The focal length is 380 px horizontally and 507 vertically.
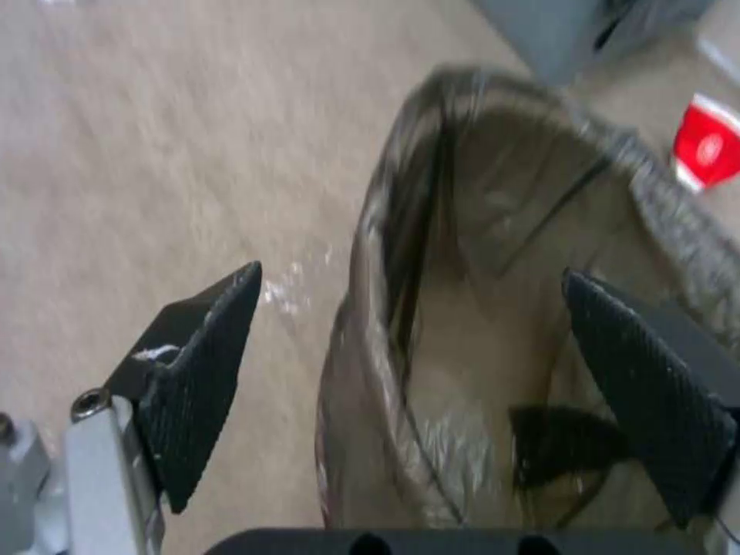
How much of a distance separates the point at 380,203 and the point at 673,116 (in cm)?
96.3

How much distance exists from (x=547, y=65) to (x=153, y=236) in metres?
0.733

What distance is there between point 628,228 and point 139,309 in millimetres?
404

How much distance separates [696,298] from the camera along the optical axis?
23.5cm

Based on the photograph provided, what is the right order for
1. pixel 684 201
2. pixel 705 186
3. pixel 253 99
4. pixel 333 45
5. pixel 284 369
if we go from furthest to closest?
pixel 705 186
pixel 333 45
pixel 253 99
pixel 284 369
pixel 684 201

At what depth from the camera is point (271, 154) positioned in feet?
1.542

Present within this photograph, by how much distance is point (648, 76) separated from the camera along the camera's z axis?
2.882 feet

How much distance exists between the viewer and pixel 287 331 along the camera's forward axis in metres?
0.382

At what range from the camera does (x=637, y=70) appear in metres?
0.875

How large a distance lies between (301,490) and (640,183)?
12.12 inches

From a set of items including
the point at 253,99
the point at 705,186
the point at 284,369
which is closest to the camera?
the point at 284,369

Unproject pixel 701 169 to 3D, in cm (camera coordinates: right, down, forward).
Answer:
(66.8, -17.4, 75.3)

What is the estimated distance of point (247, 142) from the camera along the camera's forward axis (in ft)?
1.533

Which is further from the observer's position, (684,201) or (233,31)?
(233,31)

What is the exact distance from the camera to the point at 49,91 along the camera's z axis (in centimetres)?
41.3

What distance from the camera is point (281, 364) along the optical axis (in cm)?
36.6

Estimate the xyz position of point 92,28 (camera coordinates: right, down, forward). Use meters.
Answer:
(-0.344, -0.239, 0.467)

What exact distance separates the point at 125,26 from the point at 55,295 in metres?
0.302

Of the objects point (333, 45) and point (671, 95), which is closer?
point (333, 45)

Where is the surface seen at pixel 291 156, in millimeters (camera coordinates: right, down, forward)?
(-97, -121, 478)

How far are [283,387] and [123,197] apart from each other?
22.4 cm

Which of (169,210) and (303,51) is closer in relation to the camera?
(169,210)

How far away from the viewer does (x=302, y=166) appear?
47.8cm
